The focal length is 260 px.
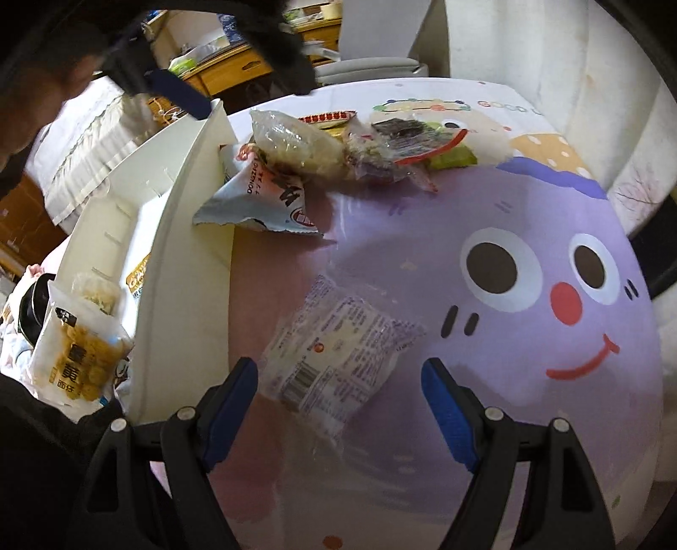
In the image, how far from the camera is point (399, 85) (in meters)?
0.299

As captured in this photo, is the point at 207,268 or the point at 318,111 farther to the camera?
the point at 318,111

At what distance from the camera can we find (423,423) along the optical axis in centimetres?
13.1

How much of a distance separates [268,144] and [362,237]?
100 millimetres

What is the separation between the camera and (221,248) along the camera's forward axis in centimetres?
18.2

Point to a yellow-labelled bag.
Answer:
(81,351)

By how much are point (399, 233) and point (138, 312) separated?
17.3cm

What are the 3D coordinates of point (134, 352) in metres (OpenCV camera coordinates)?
(-0.086, 0.025, 0.082)

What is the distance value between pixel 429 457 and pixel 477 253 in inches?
5.50

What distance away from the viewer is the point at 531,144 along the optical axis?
0.660 ft

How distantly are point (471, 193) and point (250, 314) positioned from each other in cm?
20.4

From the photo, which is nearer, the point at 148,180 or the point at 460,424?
the point at 460,424

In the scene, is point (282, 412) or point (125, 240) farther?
point (125, 240)

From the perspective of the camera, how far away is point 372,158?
0.580 ft

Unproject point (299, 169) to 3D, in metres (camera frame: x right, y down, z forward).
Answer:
(-0.030, -0.090, 0.174)

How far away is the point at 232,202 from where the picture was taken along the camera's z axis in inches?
6.14

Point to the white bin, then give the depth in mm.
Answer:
(186, 237), 137 mm

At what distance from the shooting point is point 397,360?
0.148 metres

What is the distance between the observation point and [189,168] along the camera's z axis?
0.470ft
